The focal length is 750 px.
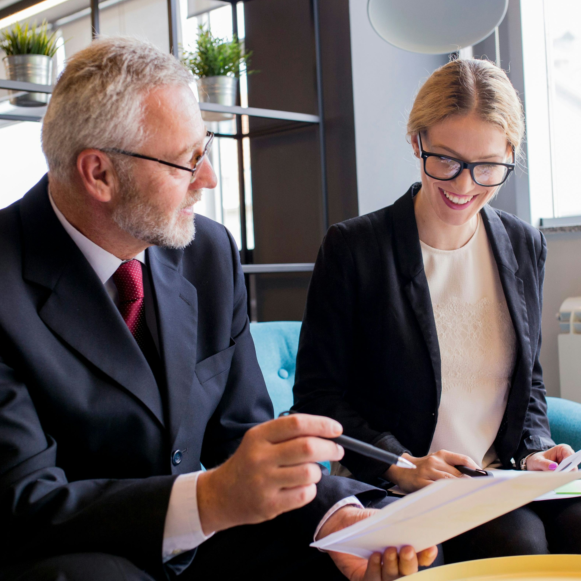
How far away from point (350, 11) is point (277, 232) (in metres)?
0.94

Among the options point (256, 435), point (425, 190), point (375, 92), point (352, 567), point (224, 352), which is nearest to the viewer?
point (256, 435)

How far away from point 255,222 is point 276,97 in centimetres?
54

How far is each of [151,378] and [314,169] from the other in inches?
80.2

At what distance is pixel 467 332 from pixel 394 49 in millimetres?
1841

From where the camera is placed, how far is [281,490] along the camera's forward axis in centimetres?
86

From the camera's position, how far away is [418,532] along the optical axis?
89cm

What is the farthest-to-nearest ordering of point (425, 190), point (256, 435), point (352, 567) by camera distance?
point (425, 190)
point (352, 567)
point (256, 435)

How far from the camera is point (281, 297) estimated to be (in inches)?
126

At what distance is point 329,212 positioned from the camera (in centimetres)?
308

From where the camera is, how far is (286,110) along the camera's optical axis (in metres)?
3.16

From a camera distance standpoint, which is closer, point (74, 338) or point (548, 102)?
point (74, 338)

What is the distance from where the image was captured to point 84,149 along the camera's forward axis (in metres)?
1.19

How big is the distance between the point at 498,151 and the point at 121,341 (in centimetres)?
84

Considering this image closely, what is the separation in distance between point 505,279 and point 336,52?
1.71m

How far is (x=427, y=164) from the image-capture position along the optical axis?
1.51 meters

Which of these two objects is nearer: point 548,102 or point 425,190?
point 425,190

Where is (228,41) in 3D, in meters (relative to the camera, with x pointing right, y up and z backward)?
(-0.24, 0.98, -2.93)

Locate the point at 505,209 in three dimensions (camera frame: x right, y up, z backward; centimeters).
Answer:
(89, 34, -311)

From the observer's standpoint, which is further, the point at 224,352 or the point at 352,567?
the point at 224,352

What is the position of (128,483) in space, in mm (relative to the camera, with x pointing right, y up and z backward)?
(-210, -251, -964)

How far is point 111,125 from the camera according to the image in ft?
3.88

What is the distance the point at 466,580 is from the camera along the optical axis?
101 centimetres
